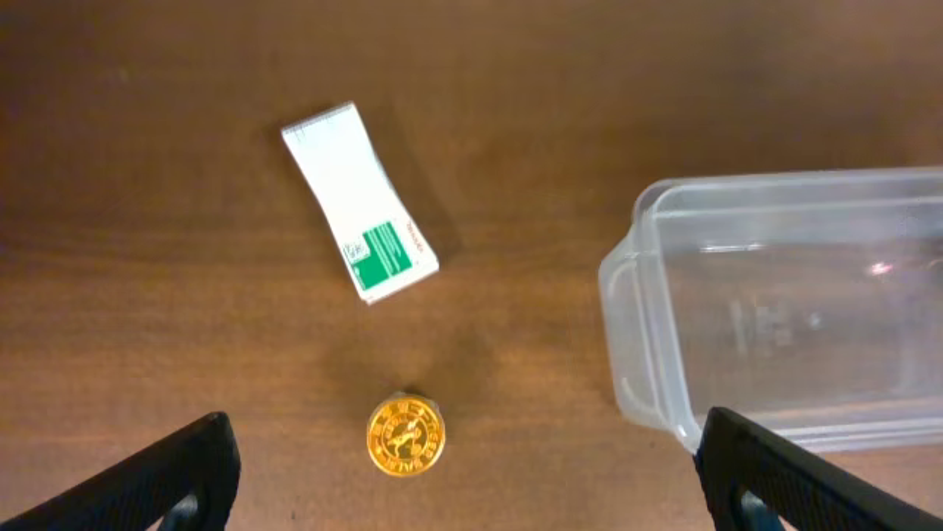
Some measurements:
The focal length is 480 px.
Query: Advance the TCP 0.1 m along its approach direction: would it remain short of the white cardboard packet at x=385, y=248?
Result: Yes
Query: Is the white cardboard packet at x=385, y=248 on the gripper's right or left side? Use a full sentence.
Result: To reach the white cardboard packet at x=385, y=248, the hand has to go left.
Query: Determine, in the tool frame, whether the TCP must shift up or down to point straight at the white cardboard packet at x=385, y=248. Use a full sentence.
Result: In the gripper's frame, pointing straight at the white cardboard packet at x=385, y=248 requires the gripper to move down.
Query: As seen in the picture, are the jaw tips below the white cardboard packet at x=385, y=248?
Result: Yes.
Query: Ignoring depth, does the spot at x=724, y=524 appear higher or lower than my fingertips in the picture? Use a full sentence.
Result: The spot at x=724, y=524 is lower in the picture.
